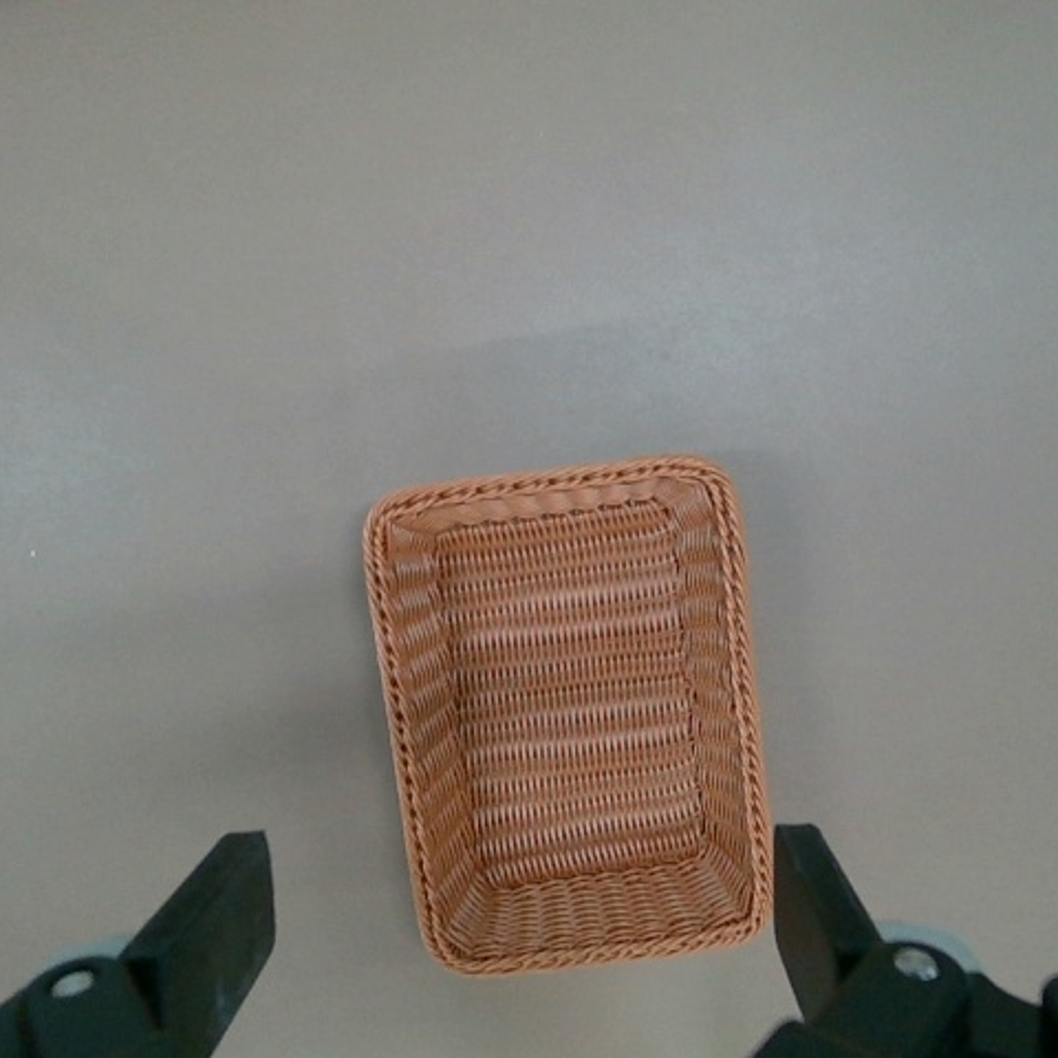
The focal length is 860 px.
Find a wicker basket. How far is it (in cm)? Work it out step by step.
Pixel: (558, 611)
Edge pixels: (545, 473), (601, 961)
Size in the image = sqrt((601 - 545)^2 + (961 - 473)^2) = 491 px
Real size ≈ 33.6 cm
Depth = focal length * real size / size in the image = 860 * 33.6 / 491 = 58.9 cm
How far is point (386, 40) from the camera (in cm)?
56.3
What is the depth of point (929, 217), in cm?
57.5
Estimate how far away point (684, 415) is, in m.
0.593
